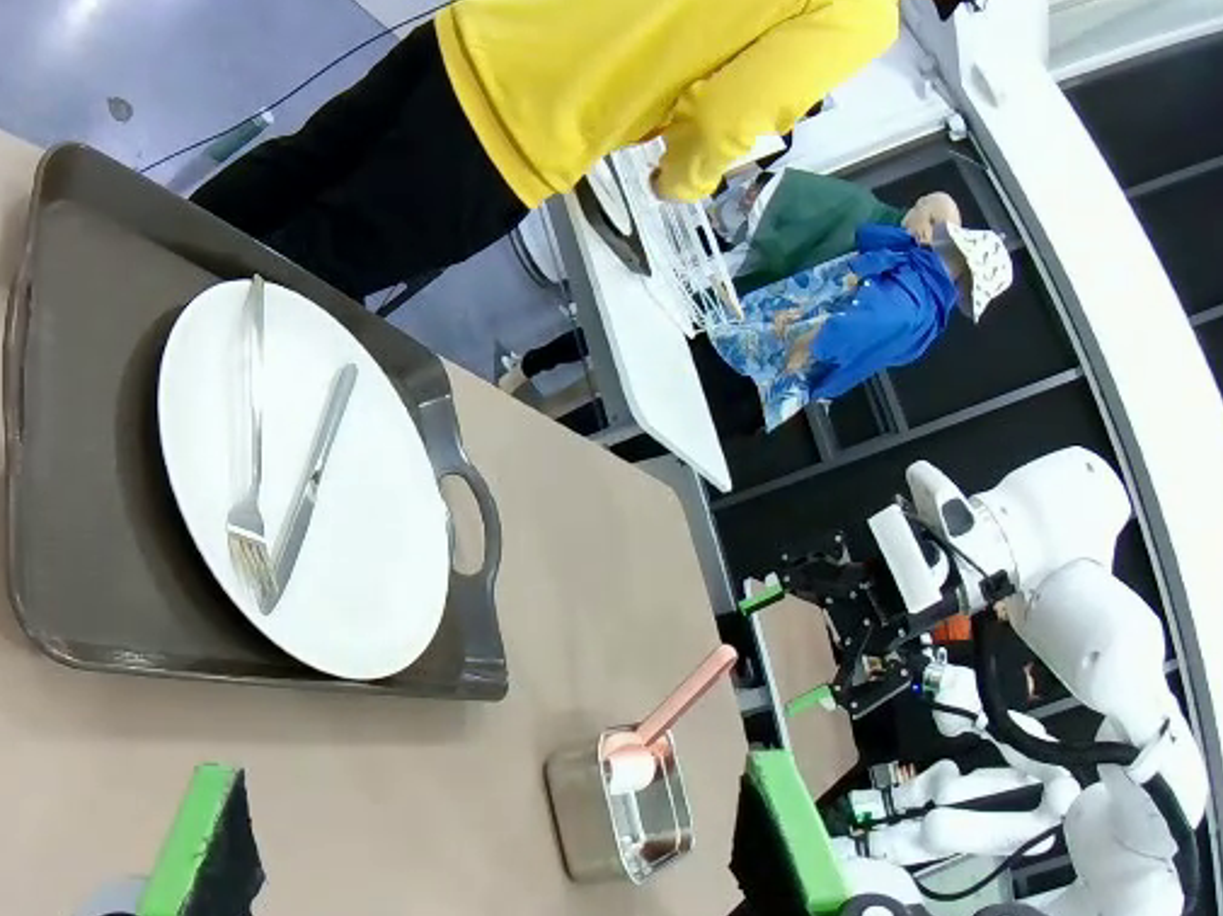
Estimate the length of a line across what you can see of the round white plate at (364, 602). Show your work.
Physical size ≈ 24.9 cm
Edge pixels: (208, 292), (397, 669)
Apparent size = √((397 − 208)² + (669 − 292)²) = 422 px
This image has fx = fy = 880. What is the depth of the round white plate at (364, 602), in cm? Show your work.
Depth = focal length × physical size ÷ apparent size = 880 × 24.9 ÷ 422 = 51.9 cm
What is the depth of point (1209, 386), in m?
3.092
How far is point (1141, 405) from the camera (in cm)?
327.6
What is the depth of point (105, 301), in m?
0.433
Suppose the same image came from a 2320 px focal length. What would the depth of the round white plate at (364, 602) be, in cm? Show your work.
Depth = focal length × physical size ÷ apparent size = 2320 × 24.9 ÷ 422 = 136.9 cm
